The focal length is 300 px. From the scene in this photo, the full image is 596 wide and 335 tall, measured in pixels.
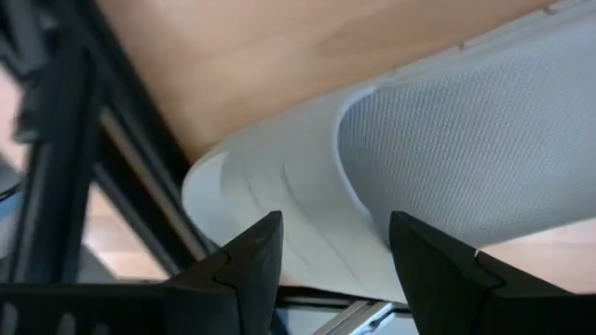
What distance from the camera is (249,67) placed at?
0.518 ft

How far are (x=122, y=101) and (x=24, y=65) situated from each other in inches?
1.64

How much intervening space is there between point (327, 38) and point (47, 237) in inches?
5.90

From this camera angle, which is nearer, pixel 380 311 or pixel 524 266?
pixel 524 266

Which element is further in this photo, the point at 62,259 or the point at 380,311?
the point at 380,311

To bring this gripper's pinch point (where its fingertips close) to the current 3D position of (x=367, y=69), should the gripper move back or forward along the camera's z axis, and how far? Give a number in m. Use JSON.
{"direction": "forward", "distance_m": 0.034}

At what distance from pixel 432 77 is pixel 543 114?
0.048 metres

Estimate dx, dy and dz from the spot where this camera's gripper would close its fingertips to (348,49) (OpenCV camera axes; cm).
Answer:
(1.2, -7.6, 3.1)

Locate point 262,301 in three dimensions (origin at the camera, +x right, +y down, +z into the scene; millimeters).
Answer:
(-10, 36, 82)

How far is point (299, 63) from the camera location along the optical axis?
0.493 ft

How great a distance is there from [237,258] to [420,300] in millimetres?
48

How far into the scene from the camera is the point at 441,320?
0.068 meters

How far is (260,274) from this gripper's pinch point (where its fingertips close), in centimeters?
4.0

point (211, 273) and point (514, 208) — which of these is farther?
point (514, 208)

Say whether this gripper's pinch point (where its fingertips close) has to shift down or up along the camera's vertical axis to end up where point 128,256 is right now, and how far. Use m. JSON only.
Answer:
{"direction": "down", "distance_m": 0.065}

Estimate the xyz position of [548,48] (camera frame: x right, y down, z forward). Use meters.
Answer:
(0.092, -0.045, 0.110)

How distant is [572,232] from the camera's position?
16.0 cm

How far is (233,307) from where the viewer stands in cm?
5.8

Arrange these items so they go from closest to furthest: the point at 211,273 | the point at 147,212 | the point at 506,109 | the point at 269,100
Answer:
the point at 211,273 < the point at 506,109 < the point at 269,100 < the point at 147,212

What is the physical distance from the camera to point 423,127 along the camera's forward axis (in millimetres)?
135

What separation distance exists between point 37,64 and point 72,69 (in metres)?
0.012

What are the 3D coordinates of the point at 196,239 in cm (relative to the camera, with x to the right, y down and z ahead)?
(-7.8, 5.1, 22.3)

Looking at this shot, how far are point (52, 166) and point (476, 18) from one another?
190 mm

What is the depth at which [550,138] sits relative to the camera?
0.127 metres

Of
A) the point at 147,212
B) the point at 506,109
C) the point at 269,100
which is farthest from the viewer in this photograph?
the point at 147,212

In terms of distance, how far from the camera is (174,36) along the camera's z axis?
0.158m

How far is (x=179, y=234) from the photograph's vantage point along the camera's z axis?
0.224 meters
